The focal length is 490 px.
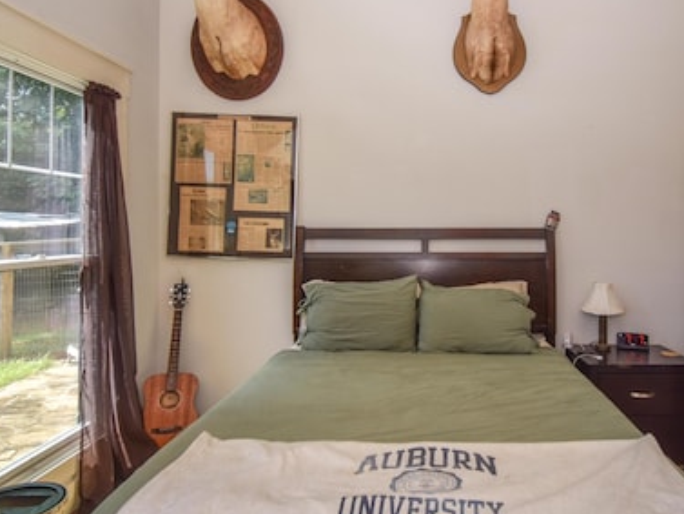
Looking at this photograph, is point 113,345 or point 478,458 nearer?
point 478,458

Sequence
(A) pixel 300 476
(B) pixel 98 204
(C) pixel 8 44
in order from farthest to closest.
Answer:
(B) pixel 98 204 → (C) pixel 8 44 → (A) pixel 300 476

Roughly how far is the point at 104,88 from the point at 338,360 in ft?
5.78

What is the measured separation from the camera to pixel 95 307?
8.46 ft

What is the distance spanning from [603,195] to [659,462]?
6.48 feet

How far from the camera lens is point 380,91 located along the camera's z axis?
2951 millimetres

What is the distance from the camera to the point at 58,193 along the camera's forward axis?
8.49 feet

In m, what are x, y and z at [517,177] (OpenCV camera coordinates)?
(1.08, -0.49, 2.85)

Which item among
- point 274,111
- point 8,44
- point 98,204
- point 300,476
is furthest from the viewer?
point 274,111

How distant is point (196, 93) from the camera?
315 cm

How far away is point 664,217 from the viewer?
8.97 ft

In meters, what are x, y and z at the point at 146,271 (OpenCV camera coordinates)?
(-1.10, 0.07, 3.11)

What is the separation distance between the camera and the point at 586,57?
276 cm

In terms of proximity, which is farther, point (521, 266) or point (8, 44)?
point (521, 266)

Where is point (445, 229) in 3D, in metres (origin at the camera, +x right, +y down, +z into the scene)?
(0.63, -0.17, 2.89)

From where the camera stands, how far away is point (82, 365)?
2596mm

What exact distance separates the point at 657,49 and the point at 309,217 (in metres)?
2.37

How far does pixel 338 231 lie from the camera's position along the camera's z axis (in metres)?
2.98

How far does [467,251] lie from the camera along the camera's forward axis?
2890mm

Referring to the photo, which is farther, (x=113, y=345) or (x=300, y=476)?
(x=113, y=345)

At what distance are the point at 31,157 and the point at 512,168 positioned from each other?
2.41 metres

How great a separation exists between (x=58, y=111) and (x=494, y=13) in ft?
7.39

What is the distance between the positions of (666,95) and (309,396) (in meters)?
2.70
